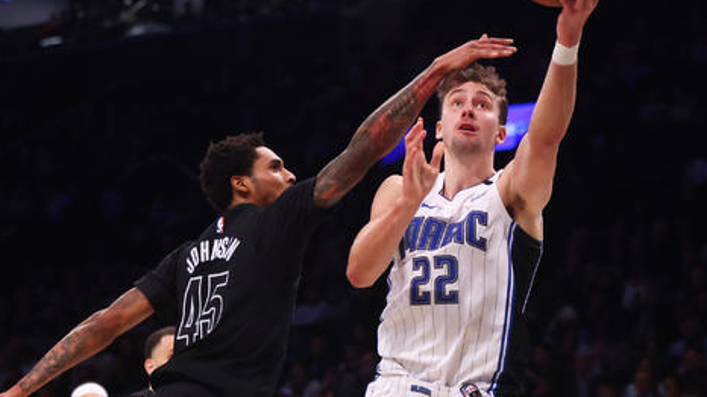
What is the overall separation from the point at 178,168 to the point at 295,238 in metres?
15.1

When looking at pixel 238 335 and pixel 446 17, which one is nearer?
pixel 238 335

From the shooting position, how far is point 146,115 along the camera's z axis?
21.5 meters

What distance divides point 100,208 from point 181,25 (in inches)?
236

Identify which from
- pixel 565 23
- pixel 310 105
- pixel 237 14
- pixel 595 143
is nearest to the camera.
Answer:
pixel 565 23

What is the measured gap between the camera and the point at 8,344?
607 inches

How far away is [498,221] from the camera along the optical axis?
4.07m

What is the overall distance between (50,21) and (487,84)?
23.2 meters

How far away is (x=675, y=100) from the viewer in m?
14.7

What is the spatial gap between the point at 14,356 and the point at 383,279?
5203 mm

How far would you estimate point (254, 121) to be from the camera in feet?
62.4

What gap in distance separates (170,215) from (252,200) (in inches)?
533

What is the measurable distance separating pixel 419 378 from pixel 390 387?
0.38 feet

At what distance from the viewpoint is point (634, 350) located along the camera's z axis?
34.4 feet

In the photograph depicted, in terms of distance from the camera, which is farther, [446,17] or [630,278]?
[446,17]

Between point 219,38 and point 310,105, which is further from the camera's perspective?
point 219,38

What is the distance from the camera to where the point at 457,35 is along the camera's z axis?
19870 millimetres

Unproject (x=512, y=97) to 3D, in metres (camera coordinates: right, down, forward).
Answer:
(2.36, -1.51, 16.77)

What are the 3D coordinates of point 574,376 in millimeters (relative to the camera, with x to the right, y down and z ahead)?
(2055, 1659, 10458)

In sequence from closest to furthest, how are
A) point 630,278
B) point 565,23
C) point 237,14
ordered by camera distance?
point 565,23, point 630,278, point 237,14

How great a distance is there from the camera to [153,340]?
5.85 metres

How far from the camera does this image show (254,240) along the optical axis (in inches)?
159

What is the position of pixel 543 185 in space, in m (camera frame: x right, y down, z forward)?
(0.67, -0.05, 3.98)
